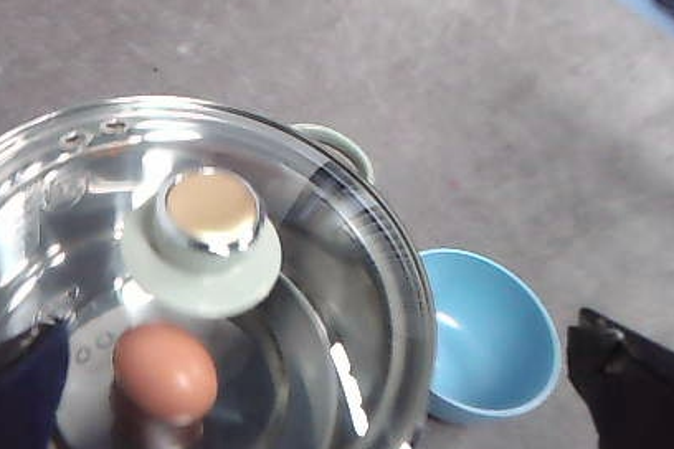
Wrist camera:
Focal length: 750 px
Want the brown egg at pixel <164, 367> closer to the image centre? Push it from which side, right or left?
left
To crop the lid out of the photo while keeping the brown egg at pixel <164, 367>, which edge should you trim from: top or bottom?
top
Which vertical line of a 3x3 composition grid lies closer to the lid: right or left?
left
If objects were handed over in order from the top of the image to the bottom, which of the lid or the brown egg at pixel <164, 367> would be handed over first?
the lid
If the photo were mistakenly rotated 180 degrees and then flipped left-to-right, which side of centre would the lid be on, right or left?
left
